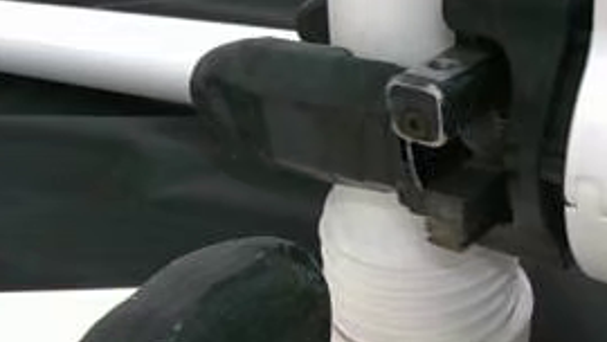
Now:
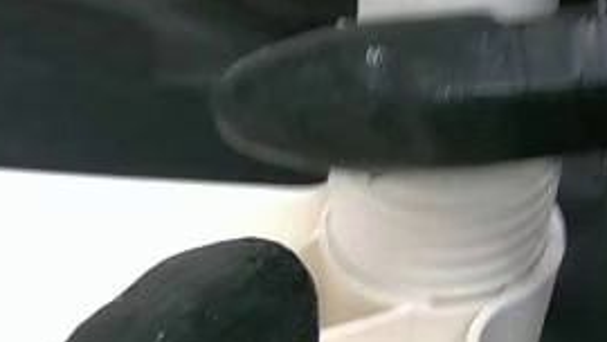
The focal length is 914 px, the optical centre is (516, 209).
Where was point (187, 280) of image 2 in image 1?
on the gripper
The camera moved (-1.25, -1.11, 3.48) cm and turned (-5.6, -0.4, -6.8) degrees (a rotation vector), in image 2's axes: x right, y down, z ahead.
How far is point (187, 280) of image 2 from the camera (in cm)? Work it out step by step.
Match in image 1: it moves with the camera, so can't triangulate
Depth by eye ≈ 8.2 cm
